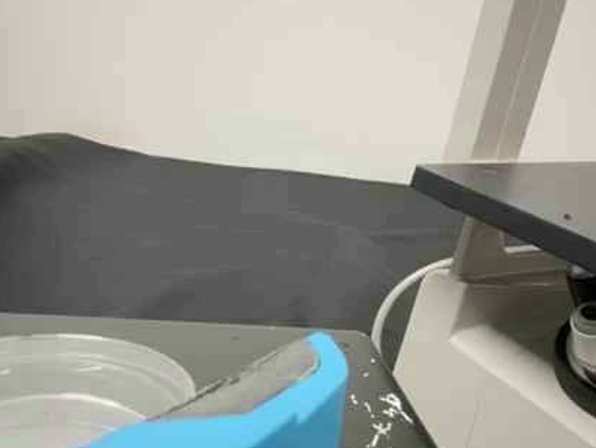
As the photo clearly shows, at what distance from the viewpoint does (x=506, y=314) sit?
35.3 cm

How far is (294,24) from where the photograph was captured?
0.93 meters

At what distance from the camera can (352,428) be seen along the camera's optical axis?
0.678ft

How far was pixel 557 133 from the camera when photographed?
928mm

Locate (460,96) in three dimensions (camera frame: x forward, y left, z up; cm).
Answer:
(38.6, -9.4, 7.4)

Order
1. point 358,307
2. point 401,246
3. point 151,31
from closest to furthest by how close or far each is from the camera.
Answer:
1. point 358,307
2. point 401,246
3. point 151,31

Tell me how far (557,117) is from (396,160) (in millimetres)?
224

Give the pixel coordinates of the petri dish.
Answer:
[7, 394]

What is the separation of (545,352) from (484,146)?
12.3 centimetres

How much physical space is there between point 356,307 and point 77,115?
60.5 cm

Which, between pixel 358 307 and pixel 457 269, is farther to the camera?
pixel 358 307

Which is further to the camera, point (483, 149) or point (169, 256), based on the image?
point (169, 256)

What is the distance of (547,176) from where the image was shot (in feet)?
1.09

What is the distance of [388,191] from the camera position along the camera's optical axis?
93.8 cm

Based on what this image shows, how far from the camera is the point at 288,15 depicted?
0.92 metres

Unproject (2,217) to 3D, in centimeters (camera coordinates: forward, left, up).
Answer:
(63.1, 30.1, 0.7)

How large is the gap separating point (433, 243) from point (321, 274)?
18.5cm

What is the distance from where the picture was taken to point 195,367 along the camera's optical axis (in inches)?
8.93
